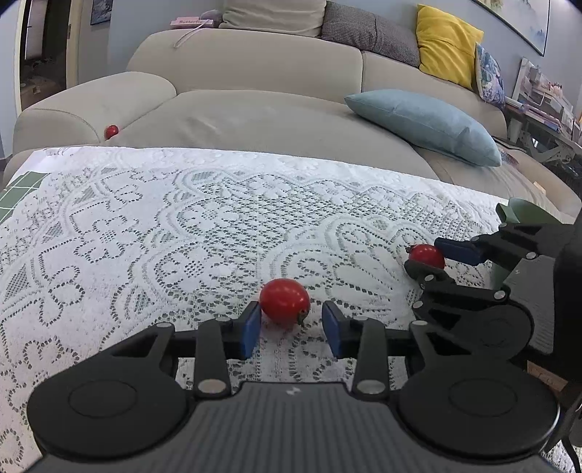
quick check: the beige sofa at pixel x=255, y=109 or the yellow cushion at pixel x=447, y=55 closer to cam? beige sofa
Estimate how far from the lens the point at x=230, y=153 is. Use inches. 14.7
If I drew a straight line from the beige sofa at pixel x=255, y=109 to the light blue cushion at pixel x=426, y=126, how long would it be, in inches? 16.8
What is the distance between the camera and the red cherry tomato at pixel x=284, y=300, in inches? 5.9
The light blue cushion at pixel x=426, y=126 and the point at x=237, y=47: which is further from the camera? point at x=237, y=47
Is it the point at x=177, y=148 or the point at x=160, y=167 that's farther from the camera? point at x=177, y=148
